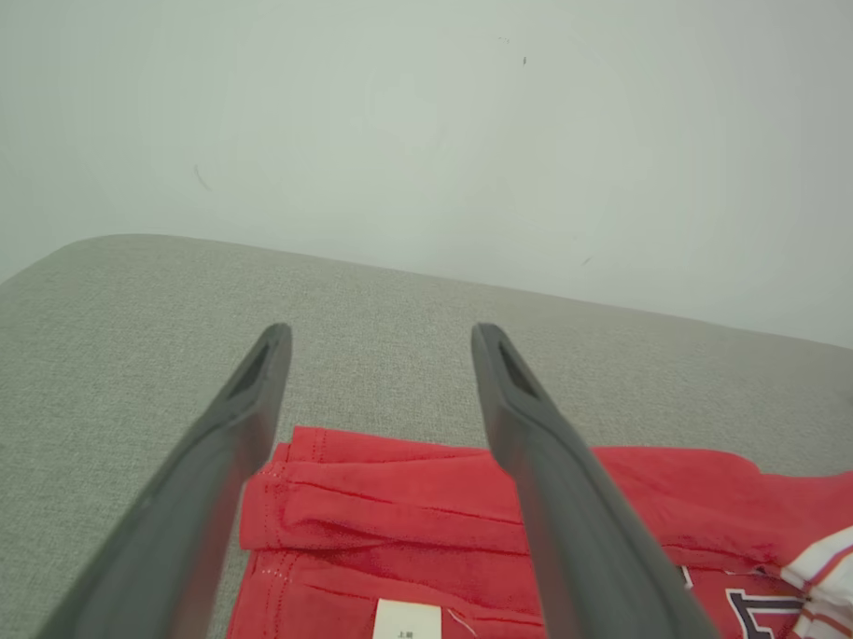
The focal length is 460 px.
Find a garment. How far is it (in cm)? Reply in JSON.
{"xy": [379, 516], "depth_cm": 20.4}
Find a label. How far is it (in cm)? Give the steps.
Location: (403, 617)
Opposite edges: (375, 618), (440, 618)
Apparent span = 440 - 375 = 65 px
Physical span ~ 2.5 cm
Depth = focal length * physical span / apparent span = 460 * 2.5 / 65 = 17.7 cm
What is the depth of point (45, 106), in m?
0.581
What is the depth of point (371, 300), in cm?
41.0
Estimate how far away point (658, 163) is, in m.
0.612
